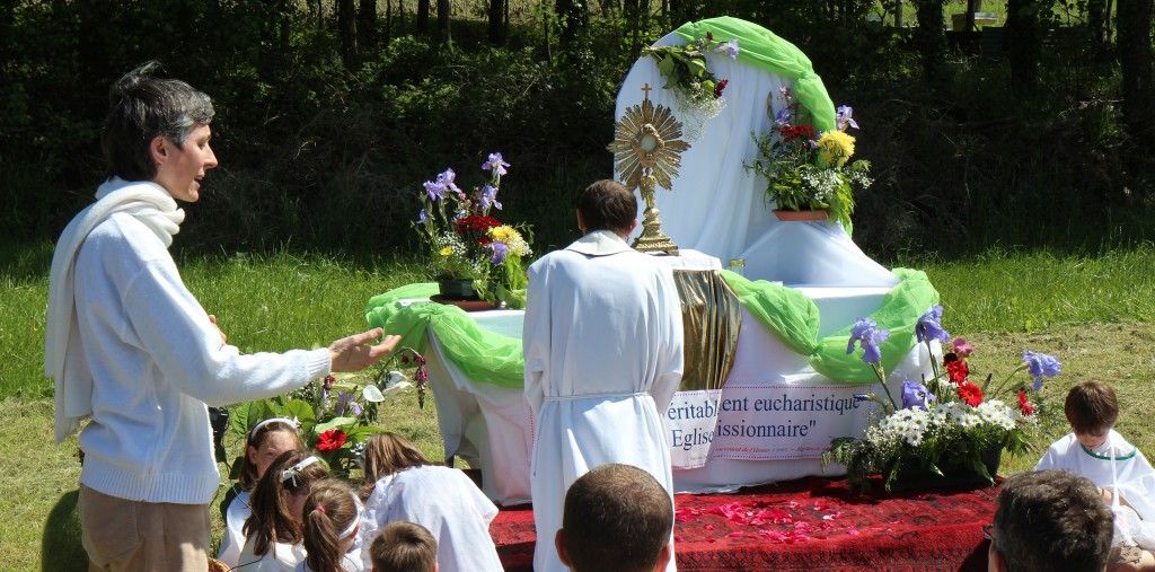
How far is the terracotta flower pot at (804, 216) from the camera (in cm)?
791.0
